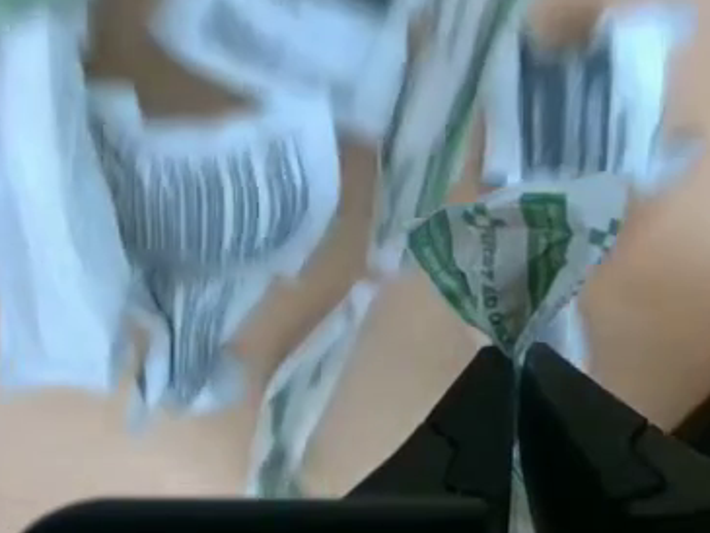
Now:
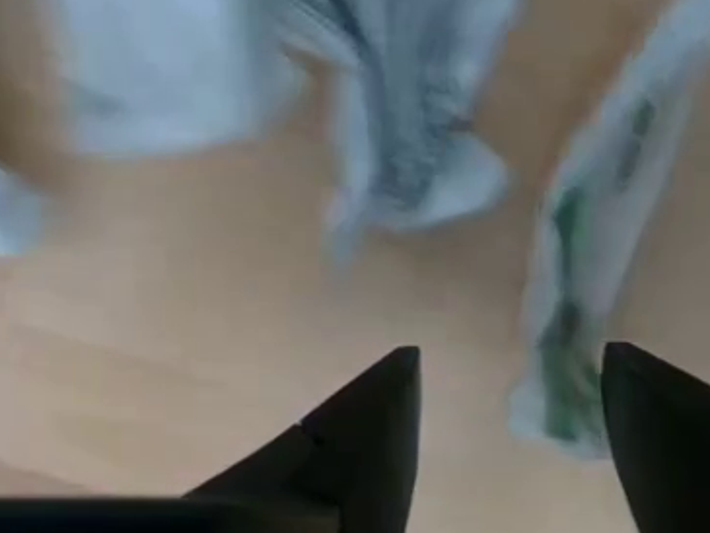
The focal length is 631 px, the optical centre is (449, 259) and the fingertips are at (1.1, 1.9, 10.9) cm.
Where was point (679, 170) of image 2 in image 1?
[349, 376]
